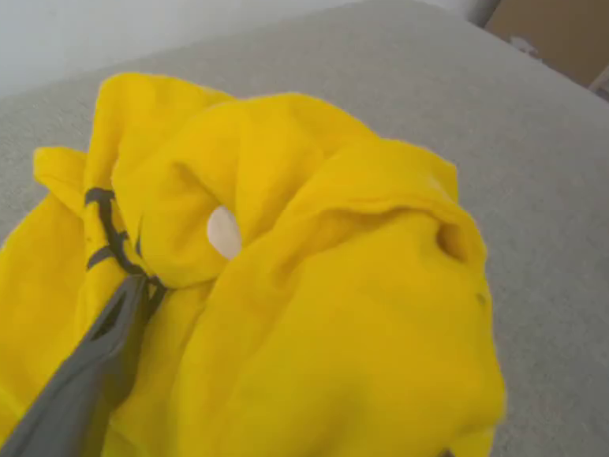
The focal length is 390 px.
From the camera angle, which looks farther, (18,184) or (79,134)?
(79,134)

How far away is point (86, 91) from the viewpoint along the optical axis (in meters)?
0.263

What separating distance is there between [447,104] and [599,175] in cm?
12.6

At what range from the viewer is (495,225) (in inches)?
10.41

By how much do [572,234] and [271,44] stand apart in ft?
0.938

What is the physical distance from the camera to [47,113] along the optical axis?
9.47 inches

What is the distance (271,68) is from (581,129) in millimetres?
282

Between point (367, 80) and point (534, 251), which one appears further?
point (367, 80)

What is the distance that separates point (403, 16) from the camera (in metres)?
0.495

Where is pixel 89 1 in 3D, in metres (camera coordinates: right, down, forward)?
(-0.198, -0.212, 0.333)

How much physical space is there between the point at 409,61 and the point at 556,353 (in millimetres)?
292

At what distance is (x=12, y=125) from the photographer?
226mm

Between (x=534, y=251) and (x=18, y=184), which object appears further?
(x=534, y=251)

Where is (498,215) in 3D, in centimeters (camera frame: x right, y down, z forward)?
(12.2, -0.8, 27.1)

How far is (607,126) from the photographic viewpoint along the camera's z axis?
40.0 cm

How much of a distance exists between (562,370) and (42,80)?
0.465m

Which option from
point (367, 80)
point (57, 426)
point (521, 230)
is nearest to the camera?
point (57, 426)

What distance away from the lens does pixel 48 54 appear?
340 millimetres

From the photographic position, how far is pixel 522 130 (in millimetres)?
354

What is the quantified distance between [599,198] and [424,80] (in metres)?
0.167

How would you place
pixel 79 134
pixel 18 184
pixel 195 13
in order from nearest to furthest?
pixel 18 184 < pixel 79 134 < pixel 195 13

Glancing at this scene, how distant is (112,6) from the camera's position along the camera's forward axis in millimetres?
350

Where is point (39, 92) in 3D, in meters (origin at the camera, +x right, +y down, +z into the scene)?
(-0.191, -0.099, 0.255)
